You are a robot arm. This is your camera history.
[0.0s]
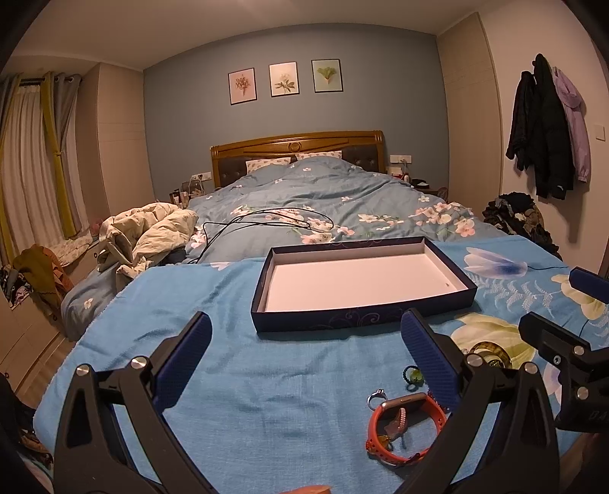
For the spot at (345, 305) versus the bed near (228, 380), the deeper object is the spot at (345, 305).
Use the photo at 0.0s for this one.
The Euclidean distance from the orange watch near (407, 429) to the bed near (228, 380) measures 0.2 meters.
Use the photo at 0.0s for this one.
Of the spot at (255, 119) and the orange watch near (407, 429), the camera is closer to the orange watch near (407, 429).
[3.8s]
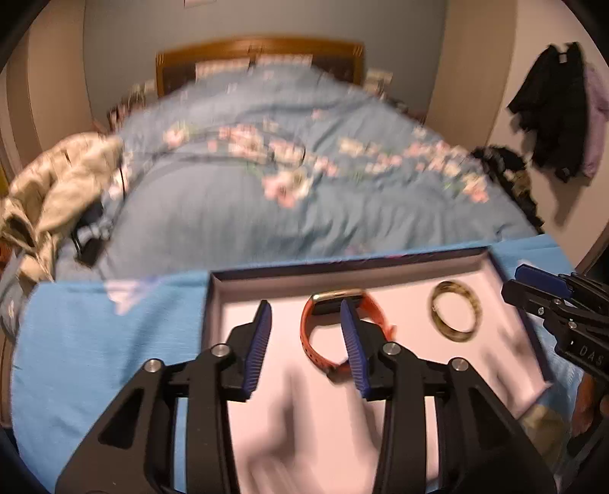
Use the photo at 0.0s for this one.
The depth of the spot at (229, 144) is 2.3 meters.
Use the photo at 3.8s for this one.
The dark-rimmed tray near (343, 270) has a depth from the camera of 0.2 meters.
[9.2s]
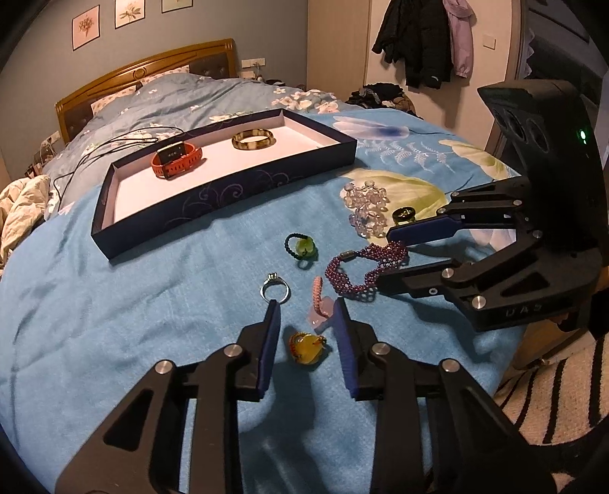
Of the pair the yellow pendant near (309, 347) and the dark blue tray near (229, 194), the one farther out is the dark blue tray.
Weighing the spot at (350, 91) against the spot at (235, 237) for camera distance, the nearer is the spot at (235, 237).
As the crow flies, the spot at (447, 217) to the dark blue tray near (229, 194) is 0.2 meters.
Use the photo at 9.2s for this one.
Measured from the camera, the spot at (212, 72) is 1.6 meters away.
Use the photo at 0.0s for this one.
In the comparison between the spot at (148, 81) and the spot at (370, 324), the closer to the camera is the spot at (370, 324).
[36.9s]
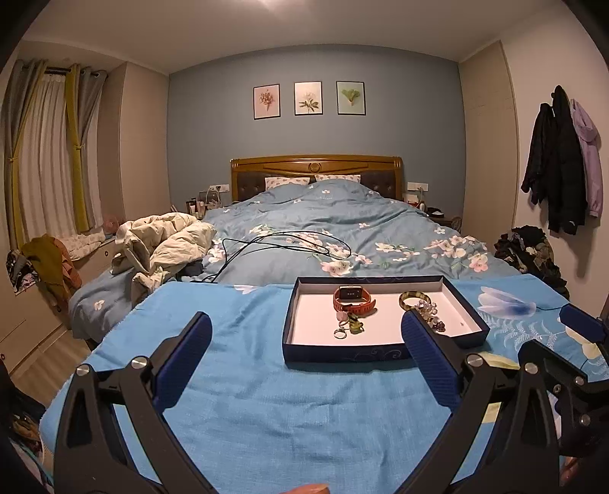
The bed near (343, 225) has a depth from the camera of 1.3 meters.
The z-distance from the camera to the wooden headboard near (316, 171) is 2.3 meters.
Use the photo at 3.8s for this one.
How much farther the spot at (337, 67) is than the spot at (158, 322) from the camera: 1.4 meters.
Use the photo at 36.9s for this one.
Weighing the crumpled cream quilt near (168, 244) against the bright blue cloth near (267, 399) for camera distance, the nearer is the bright blue cloth.
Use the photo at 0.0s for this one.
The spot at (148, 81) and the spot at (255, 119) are 1.7 meters apart.
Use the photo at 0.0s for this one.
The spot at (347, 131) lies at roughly 2.2 meters from the camera.
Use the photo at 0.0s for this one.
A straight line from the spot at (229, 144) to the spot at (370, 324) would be 2.5 meters long.
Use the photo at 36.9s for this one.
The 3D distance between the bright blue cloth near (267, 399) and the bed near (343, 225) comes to 1.1 meters.
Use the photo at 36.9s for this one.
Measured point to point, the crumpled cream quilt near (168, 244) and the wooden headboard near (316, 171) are 1.8 meters apart.
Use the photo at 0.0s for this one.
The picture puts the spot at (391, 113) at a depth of 2.1 meters.
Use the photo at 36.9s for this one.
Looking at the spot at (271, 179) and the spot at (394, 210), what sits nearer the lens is the spot at (394, 210).
